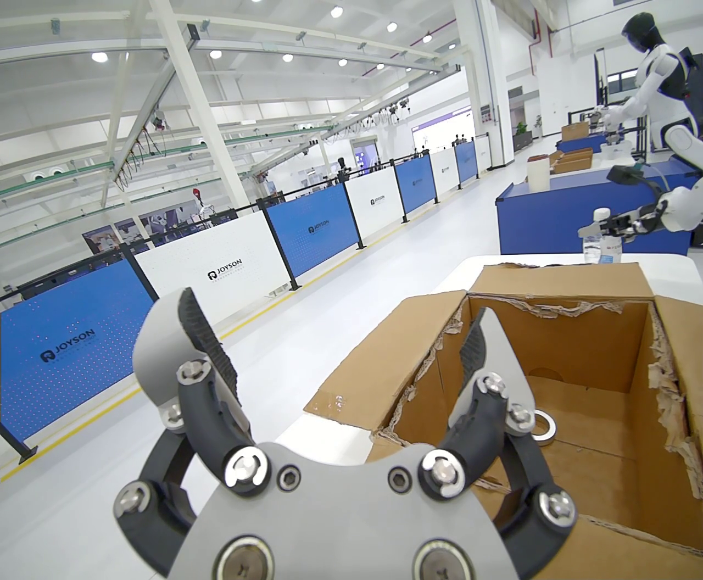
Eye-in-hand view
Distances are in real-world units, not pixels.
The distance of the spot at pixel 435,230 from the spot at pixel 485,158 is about 251 inches.
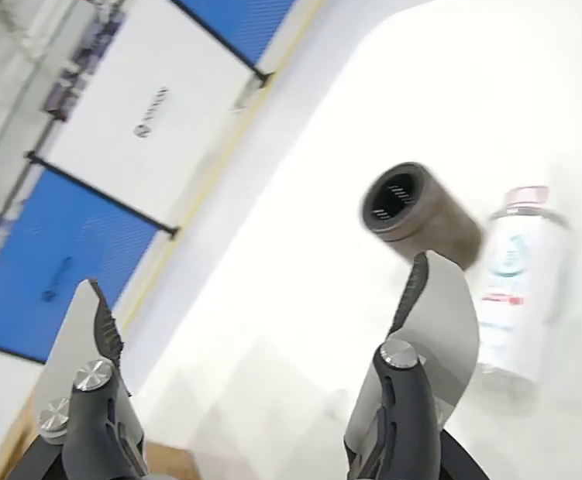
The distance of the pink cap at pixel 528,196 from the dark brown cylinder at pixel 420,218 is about 2 inches.
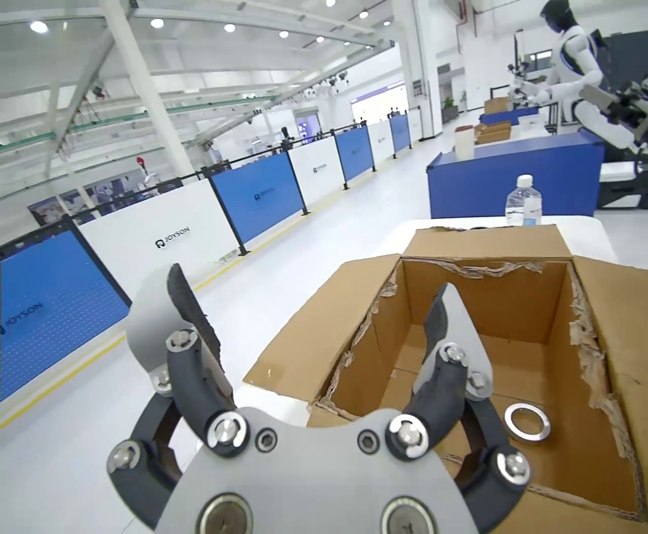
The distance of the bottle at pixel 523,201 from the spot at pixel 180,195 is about 115 inches.
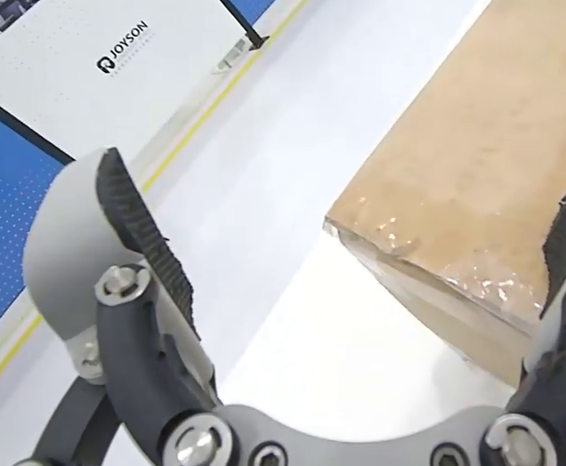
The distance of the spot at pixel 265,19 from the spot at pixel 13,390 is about 105 inches.
